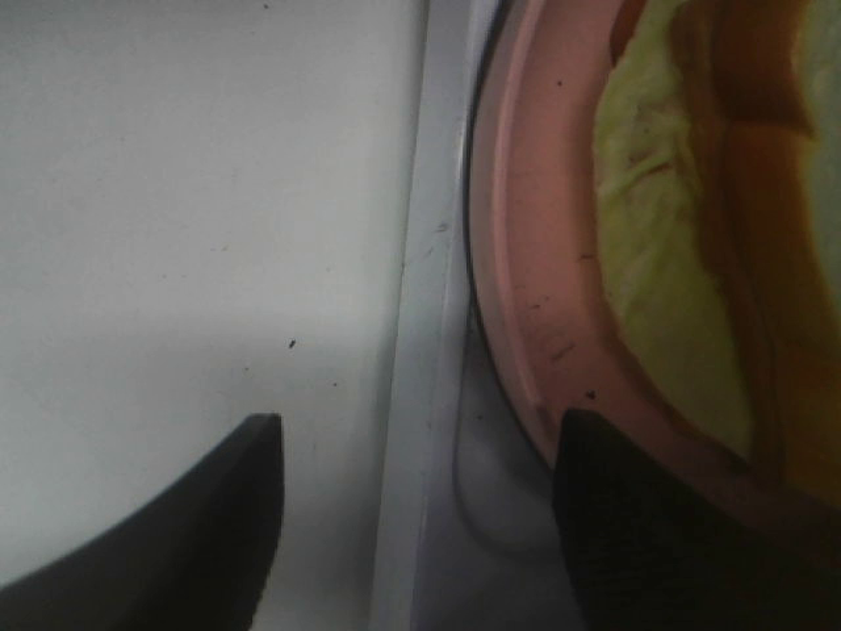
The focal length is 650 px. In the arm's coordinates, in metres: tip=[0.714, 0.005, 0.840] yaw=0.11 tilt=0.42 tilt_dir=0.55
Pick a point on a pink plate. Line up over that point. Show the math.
Pink plate: pixel (561, 360)
Where the gripper would land: (295, 331)
Gap right in the image ≈ 0.057 m
Gap up in the image ≈ 0.003 m
Image right, in the arm's axes = (cos(yaw), sin(yaw)) = (cos(0.11), sin(0.11)) = (0.994, 0.110)
Image up, in the arm's axes = (-sin(yaw), cos(yaw)) = (-0.110, 0.994)
Move = gap right * image right + gap up * image up = 0.057 * (0.994, 0.110) + 0.003 * (-0.110, 0.994) = (0.056, 0.009) m
Target = tip + move = (0.714, 0.005) + (0.056, 0.009) = (0.770, 0.014) m
Distance to move = sqrt(0.056^2 + 0.009^2) = 0.057 m
Already lined up (within 0.02 m)? 0.057 >= 0.02, so no
